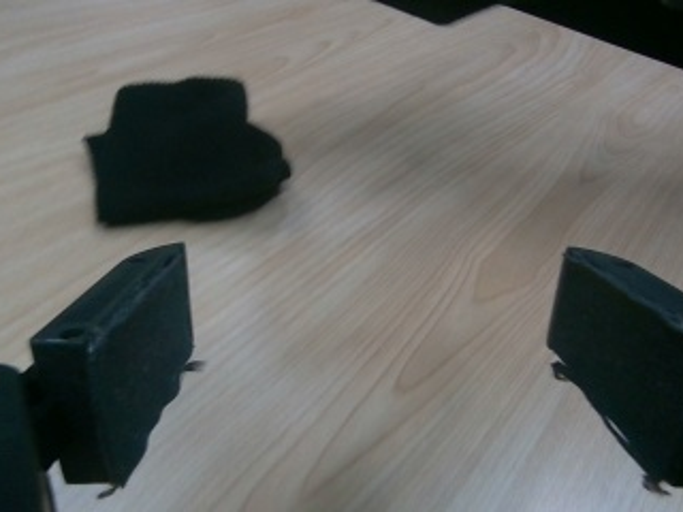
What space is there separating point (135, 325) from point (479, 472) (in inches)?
4.97

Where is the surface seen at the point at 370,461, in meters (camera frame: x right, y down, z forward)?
(0.009, 0.067, 0.151)

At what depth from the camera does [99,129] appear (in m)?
0.26

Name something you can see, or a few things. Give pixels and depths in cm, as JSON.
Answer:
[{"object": "cloth", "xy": [180, 150], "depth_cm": 21.9}]

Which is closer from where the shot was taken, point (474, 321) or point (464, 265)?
point (474, 321)

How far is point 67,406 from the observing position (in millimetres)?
64

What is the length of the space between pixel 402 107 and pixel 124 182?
187 mm

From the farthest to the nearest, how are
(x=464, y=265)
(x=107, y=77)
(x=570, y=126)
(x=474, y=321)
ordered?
(x=570, y=126) → (x=107, y=77) → (x=464, y=265) → (x=474, y=321)

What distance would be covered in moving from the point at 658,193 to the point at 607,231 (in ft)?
0.20

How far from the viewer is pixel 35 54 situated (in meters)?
0.31

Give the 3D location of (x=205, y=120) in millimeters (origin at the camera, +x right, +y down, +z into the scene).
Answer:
(-69, -69, 233)

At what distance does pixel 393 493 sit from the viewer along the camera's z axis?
145 mm

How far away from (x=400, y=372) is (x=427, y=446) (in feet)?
0.09

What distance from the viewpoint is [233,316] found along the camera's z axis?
184 millimetres

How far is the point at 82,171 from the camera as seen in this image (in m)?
0.23

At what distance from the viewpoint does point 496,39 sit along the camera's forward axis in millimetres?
418

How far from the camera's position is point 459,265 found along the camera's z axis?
217 millimetres

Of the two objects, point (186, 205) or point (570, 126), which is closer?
point (186, 205)
